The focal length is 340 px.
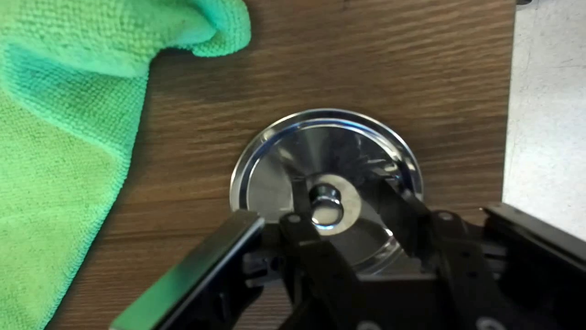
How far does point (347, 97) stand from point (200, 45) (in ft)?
0.23

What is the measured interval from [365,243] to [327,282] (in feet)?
0.32

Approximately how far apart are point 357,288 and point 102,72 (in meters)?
0.12

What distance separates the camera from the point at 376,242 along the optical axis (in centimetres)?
18.4

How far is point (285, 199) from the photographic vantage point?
0.18m

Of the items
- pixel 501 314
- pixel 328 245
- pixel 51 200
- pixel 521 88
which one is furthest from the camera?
pixel 521 88

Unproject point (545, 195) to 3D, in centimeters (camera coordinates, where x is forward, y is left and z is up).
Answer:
(92.0, -68.9, -8.0)

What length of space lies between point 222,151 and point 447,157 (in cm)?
11.4

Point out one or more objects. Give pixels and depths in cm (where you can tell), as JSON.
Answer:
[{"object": "round shiny lid", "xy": [320, 142], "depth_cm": 16.7}, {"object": "knob", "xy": [327, 210]}]

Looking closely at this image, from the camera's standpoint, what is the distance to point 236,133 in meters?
0.17

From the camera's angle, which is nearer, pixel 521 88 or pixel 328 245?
pixel 328 245

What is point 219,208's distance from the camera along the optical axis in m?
0.19

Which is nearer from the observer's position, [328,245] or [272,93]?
[328,245]

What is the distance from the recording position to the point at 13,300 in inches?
8.14

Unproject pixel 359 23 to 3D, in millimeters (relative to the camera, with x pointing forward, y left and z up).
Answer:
(151, -29, 64)

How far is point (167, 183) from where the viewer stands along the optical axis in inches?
7.26

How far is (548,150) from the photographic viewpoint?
87.5 centimetres

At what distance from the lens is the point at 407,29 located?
0.15 metres
